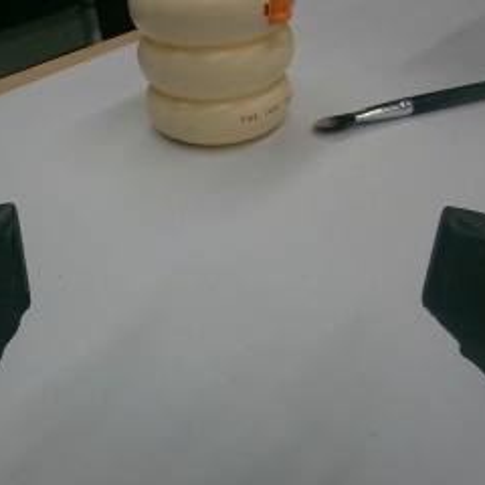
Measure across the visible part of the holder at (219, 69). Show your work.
Physical size ≈ 9.0 cm
Edge pixels: (144, 73), (285, 73)
Size in the image = 285 - 144 = 141 px
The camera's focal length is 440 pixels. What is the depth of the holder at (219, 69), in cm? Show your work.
Depth = focal length * physical size / size in the image = 440 * 9.0 / 141 = 28.1 cm
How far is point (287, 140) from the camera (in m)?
0.301
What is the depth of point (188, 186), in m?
0.269
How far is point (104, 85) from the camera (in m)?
0.408
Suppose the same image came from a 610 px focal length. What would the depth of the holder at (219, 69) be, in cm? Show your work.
Depth = focal length * physical size / size in the image = 610 * 9.0 / 141 = 38.9 cm
